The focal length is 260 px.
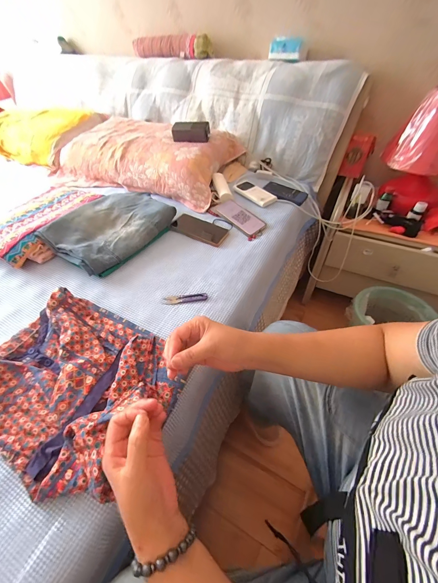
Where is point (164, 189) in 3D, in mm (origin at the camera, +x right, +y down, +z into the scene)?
(-192, -345, 875)

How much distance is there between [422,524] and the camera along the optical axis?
218 millimetres

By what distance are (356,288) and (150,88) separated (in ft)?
3.853

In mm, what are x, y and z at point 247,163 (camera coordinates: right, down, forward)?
(102, -504, 1045)

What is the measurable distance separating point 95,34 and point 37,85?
1.883 feet

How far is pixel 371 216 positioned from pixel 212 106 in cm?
71.9

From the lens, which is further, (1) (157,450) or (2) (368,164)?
(2) (368,164)

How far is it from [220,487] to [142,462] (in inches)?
24.39

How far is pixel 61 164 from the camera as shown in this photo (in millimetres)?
1013

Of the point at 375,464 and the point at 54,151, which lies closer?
the point at 375,464

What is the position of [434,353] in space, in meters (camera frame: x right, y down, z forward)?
(0.238, 0.069, 0.317)

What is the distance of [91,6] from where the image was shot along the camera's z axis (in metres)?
1.207

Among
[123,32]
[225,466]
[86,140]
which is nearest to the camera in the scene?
[225,466]

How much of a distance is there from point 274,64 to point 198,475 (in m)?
1.272

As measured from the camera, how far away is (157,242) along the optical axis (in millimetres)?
738

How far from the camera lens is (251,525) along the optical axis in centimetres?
71.2

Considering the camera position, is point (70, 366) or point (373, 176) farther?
point (373, 176)

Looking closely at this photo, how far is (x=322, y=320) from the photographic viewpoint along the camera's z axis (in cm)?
118.1

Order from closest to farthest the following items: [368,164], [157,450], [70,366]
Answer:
[157,450] < [70,366] < [368,164]

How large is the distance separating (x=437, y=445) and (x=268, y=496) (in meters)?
0.672

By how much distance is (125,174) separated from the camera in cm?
91.1

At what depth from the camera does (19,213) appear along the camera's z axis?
726 millimetres

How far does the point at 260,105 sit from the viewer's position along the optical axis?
3.067 ft
